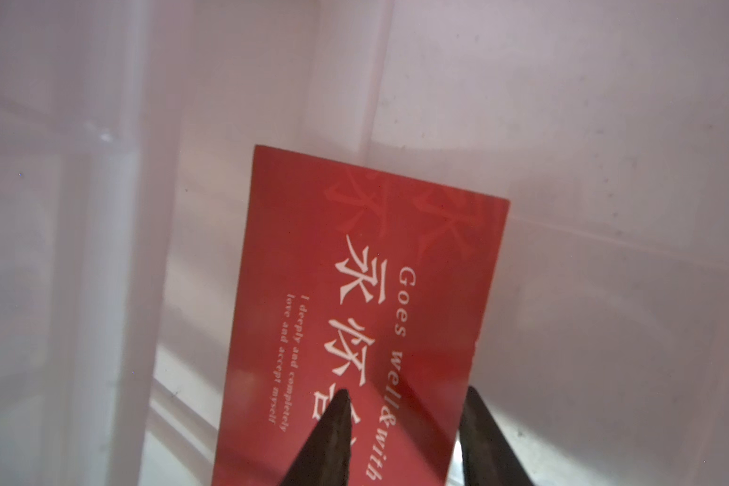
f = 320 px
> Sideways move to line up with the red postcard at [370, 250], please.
Left: 0.4 inches
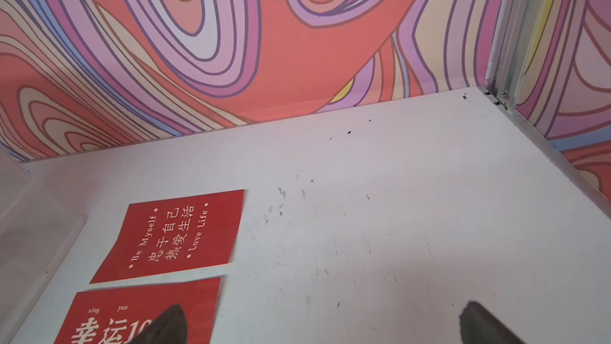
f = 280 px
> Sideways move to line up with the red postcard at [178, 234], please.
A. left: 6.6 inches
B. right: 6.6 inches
A
